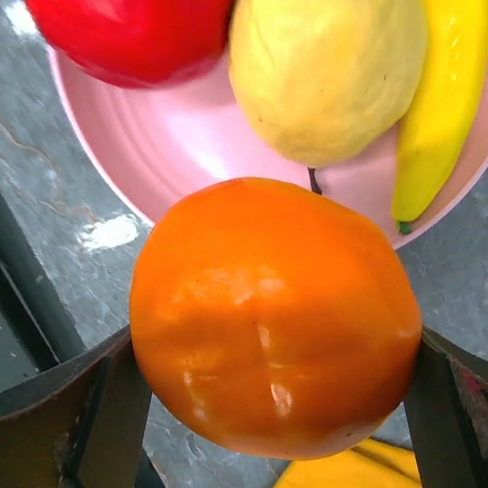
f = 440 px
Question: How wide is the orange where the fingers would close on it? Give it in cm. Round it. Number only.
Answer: 8

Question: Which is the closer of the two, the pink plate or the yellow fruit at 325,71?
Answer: yellow fruit

